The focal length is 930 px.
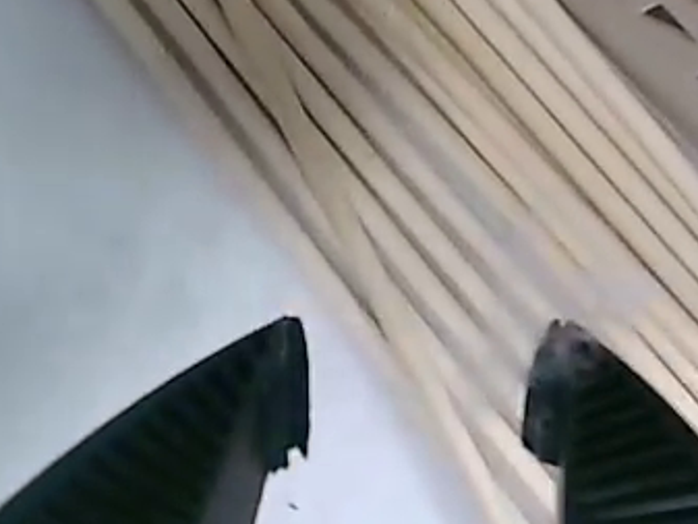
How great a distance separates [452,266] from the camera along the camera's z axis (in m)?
0.19

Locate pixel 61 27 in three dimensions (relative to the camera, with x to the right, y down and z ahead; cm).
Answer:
(-5.8, -4.7, 18.5)

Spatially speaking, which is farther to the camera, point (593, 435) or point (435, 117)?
point (435, 117)

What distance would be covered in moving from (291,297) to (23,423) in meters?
0.06

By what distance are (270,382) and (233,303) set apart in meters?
0.07

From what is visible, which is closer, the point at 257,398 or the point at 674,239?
the point at 257,398

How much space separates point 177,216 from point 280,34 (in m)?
0.04

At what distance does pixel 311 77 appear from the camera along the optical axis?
0.622 feet

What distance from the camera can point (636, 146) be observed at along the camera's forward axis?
19.9 cm

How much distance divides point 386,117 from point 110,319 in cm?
6.9

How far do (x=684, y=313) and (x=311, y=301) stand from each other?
3.15 inches

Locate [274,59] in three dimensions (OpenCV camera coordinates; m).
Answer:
(-0.015, -0.041, 0.188)

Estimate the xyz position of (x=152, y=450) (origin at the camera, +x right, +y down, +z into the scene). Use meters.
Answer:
(-0.022, 0.021, 0.106)

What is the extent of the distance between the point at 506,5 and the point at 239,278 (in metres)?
0.08

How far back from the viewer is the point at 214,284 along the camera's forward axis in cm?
18.9

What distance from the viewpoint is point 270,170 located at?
0.19m

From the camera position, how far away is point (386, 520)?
0.19m

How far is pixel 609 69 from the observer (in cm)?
19.7

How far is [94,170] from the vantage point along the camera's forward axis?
0.611 feet

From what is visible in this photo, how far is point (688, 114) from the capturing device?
0.616 ft

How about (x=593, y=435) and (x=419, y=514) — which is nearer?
(x=593, y=435)
